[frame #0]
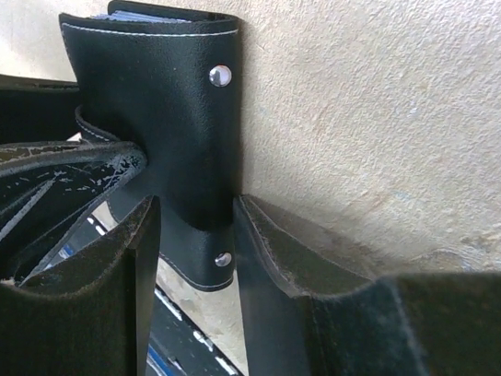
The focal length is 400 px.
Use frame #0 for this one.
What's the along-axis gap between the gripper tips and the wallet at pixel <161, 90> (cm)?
2.1 cm
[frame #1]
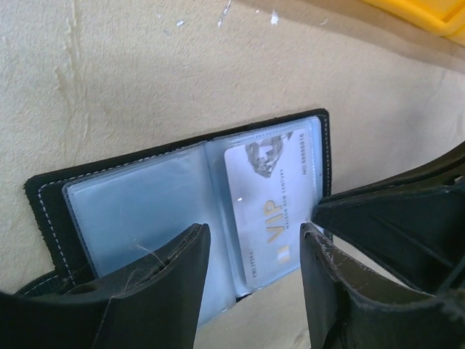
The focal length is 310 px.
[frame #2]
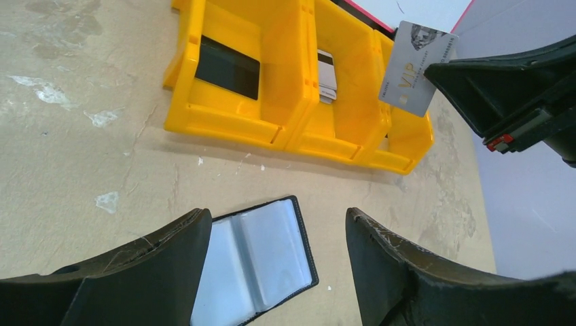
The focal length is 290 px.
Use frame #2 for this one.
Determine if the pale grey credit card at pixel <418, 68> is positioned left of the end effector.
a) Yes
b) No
b
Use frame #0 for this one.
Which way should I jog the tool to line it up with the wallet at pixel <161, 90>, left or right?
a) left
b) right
a
